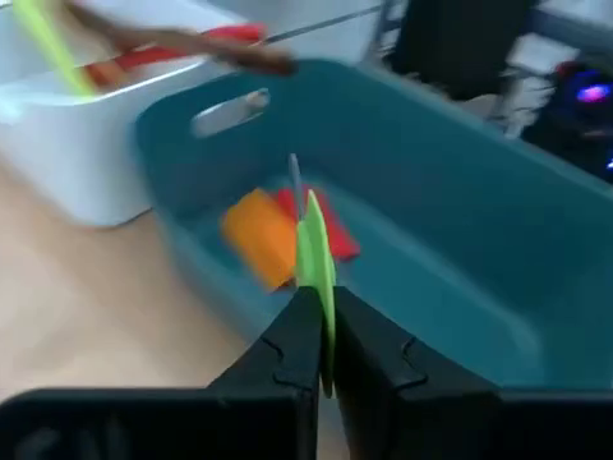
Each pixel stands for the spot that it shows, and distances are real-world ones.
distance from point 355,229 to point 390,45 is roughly 2390 mm
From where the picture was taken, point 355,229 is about 253 mm away.
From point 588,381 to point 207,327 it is 161 mm.
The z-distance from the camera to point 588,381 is 168 mm.
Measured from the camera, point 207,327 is 195 mm away.
